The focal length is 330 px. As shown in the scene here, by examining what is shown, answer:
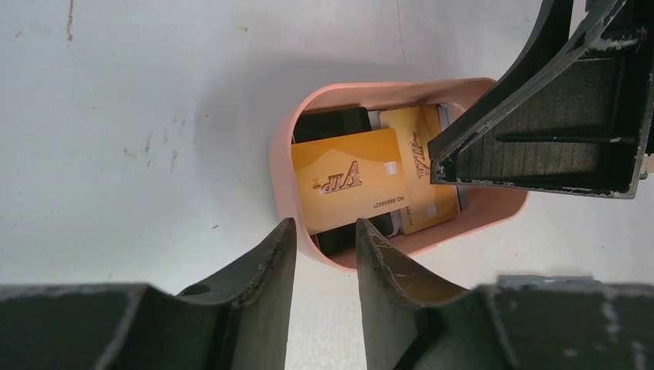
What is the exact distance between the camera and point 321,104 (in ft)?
0.642

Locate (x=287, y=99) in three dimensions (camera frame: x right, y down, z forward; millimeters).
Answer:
(-26, -55, 208)

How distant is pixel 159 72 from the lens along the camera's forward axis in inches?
6.91

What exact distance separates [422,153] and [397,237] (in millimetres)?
63

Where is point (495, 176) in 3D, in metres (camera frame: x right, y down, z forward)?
(0.082, -0.005, 0.162)

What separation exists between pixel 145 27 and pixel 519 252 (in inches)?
13.10

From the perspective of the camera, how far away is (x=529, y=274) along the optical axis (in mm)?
306

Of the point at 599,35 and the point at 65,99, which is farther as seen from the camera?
the point at 65,99

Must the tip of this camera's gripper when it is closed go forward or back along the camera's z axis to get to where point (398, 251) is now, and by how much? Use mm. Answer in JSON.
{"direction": "back", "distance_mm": 46}

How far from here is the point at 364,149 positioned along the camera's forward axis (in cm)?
21.3

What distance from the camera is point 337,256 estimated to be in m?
0.198

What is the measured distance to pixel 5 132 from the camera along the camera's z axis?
0.146 metres

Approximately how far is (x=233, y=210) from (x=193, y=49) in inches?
3.64

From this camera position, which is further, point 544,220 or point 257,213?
point 544,220

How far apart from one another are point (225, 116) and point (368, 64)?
0.111m

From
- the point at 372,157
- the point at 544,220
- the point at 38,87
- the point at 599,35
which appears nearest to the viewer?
the point at 599,35

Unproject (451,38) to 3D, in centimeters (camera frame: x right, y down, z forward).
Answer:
(10.4, -12.5, 27.8)

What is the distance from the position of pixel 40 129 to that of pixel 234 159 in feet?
0.292

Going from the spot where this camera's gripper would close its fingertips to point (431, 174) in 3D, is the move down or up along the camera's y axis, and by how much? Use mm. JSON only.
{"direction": "up", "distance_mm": 24}

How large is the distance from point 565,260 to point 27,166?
428 millimetres

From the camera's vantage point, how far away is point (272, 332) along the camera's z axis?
0.083 metres

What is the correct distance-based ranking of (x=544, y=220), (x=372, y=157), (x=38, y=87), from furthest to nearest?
(x=544, y=220) → (x=372, y=157) → (x=38, y=87)

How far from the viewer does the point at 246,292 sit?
0.069m

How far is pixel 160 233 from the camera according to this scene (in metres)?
0.171

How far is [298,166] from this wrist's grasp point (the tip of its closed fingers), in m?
0.055

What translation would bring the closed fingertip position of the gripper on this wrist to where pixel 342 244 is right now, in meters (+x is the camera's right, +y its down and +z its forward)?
(0.010, 0.018, 0.055)

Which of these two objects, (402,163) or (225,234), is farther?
(402,163)
